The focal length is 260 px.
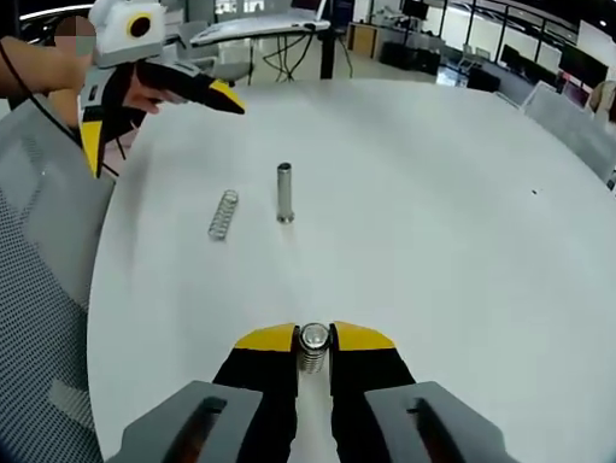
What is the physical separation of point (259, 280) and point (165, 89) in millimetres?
223

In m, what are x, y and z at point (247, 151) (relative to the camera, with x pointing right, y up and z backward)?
(-0.078, 0.102, -0.311)

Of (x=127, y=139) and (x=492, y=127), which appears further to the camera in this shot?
(x=127, y=139)

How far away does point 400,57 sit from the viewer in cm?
372.8

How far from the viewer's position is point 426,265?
204 millimetres

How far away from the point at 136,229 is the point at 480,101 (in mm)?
937

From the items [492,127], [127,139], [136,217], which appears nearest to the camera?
[136,217]

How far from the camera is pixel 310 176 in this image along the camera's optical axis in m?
0.28

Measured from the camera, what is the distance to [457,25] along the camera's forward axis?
10.881ft

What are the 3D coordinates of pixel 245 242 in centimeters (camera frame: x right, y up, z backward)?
(-5.3, -1.0, -21.4)

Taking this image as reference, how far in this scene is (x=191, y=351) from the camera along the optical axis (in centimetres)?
14.8

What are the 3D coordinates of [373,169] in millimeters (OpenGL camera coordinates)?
(79, 74, -295)

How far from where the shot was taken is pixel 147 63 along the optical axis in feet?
0.58

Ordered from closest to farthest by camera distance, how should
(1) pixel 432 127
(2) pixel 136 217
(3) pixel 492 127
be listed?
1. (2) pixel 136 217
2. (1) pixel 432 127
3. (3) pixel 492 127

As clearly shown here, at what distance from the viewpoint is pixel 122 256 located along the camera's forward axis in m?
0.19

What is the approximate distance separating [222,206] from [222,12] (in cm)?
525.3

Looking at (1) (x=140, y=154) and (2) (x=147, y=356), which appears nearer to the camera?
(2) (x=147, y=356)

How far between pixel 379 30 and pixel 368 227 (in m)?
5.08

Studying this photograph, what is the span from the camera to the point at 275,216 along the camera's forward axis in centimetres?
23.6

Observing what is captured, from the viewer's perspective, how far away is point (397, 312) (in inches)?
6.91

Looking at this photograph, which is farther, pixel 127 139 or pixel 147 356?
pixel 127 139

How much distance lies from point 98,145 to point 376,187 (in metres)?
0.27

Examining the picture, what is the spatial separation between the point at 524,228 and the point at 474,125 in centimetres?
32.1
